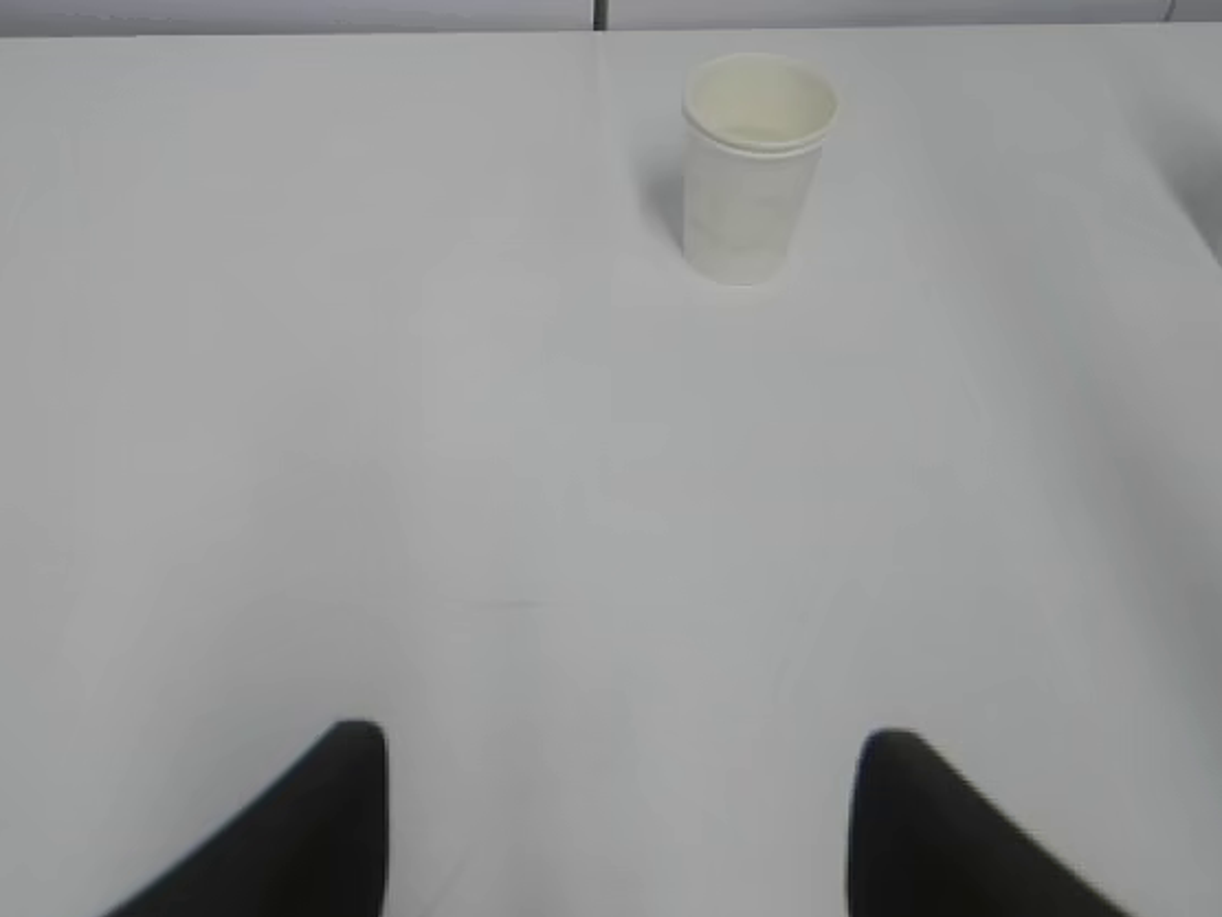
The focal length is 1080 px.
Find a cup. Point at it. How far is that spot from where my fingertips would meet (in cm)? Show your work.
Where the fingertips would meet: at (631, 776), depth ~ 12.0 cm
Cup: at (759, 111), depth ~ 51.7 cm
Ahead = object depth - fingertip depth = 51.7 - 12.0 = 39.7 cm
Right of the fingertips ~ 6.8 cm
Down from the fingertips ~ -21.3 cm
Total distance = sqrt(ahead**2 + right**2 + down**2) = sqrt(39.7**2 + 6.8**2 + (-21.3)**2) = 45.6 cm
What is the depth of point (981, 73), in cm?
65.8
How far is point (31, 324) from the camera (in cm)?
48.6
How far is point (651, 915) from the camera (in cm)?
33.6
